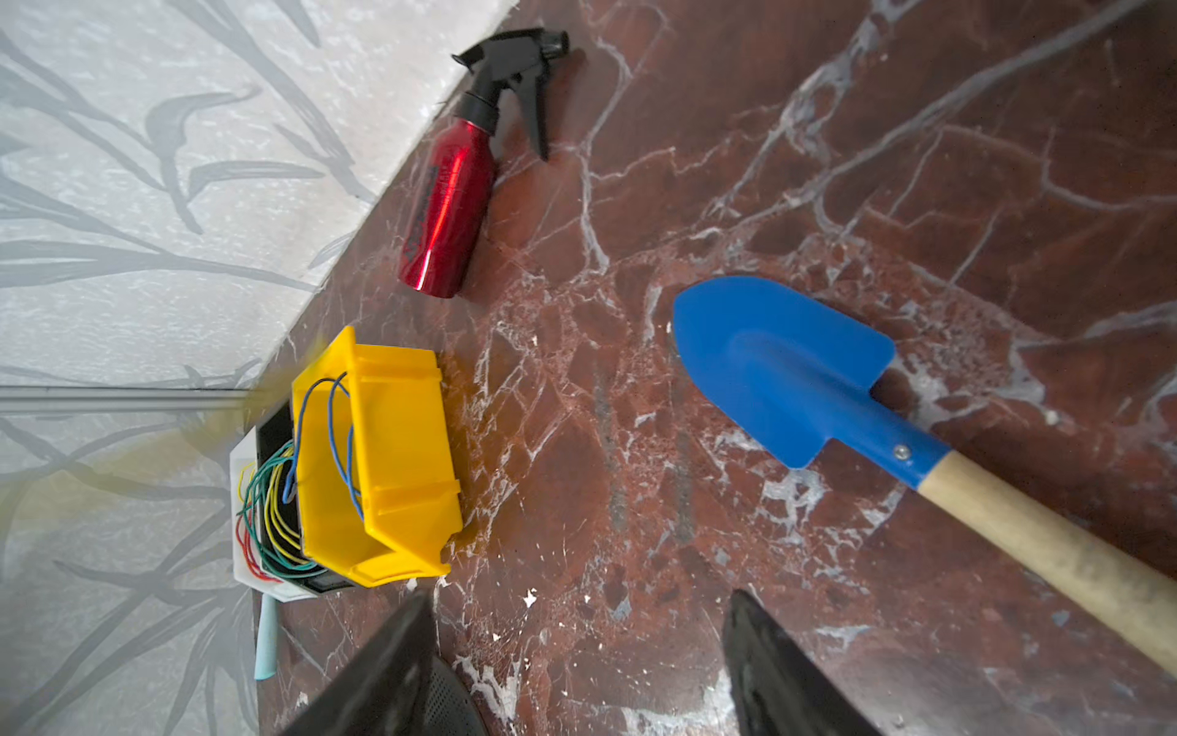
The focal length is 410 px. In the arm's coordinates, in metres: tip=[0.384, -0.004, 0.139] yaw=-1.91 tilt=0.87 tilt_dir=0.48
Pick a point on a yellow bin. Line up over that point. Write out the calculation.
Yellow bin: pixel (414, 492)
Spot straight below the gripper: (752, 505)
Error right in the image ≈ -0.222 m
Error up in the image ≈ -0.014 m (measured parallel to the ground, though from here the point appears above the landing spot)
Image right, in the arm's axes = (cos(yaw), sin(yaw)) = (cos(-1.91), sin(-1.91)) = (-0.333, -0.943)
Image up, in the arm's axes = (-sin(yaw), cos(yaw)) = (0.943, -0.333)
Move = error right × image right + error up × image up = -0.222 × (-0.333, -0.943) + (-0.014) × (0.943, -0.333) = (0.061, 0.214) m
New position = tip + move = (0.384, -0.004) + (0.061, 0.214) = (0.445, 0.210) m
Length of the move = √(0.061² + 0.214²) = 0.223 m
Already lined up (within 0.02 m)? 0.223 ≥ 0.02, so no
